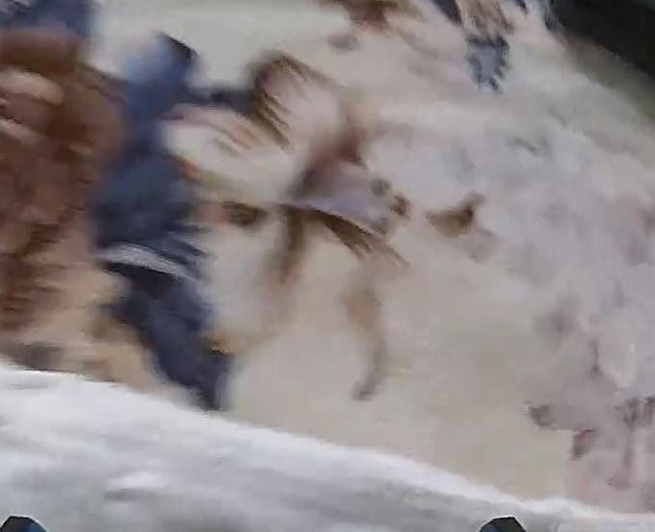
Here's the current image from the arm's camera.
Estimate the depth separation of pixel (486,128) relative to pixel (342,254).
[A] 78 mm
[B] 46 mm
B
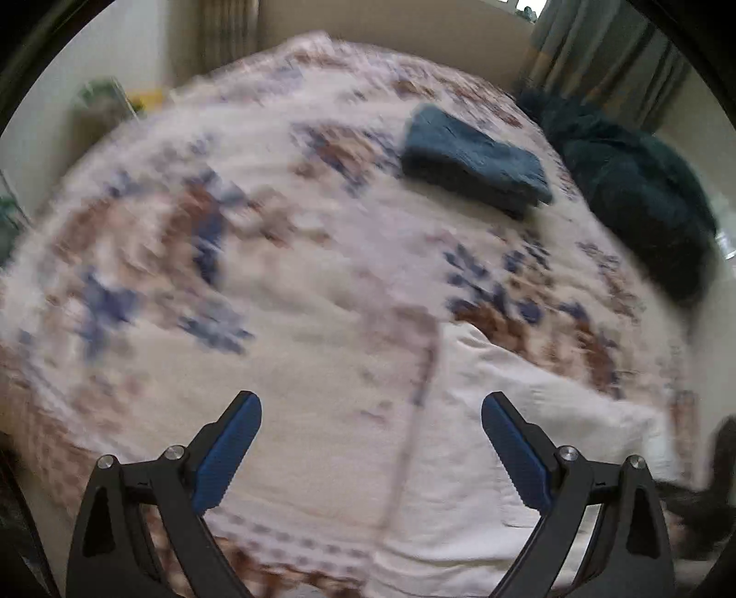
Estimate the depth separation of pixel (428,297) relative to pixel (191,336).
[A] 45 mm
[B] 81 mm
B
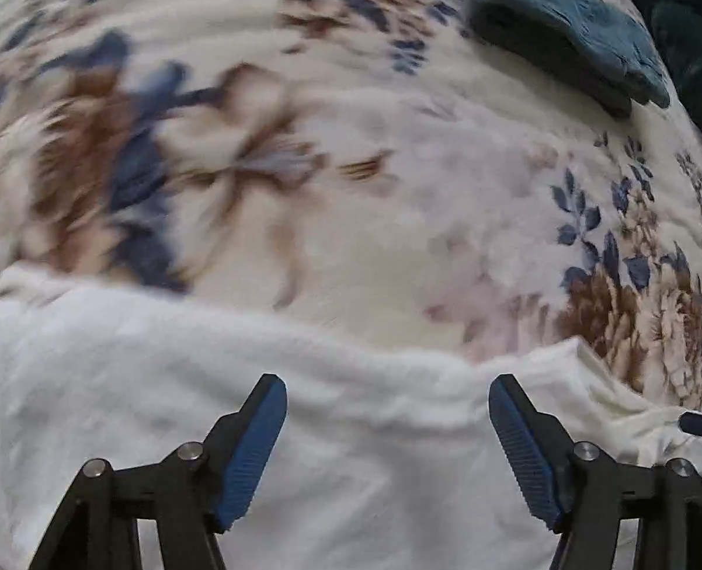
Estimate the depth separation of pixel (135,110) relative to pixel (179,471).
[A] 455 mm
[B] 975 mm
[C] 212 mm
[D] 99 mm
D
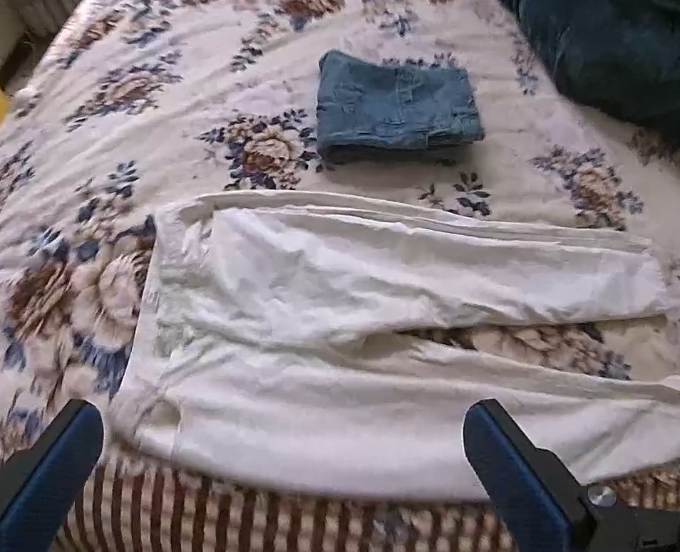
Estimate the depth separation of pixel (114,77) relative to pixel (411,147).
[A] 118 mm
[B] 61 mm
A
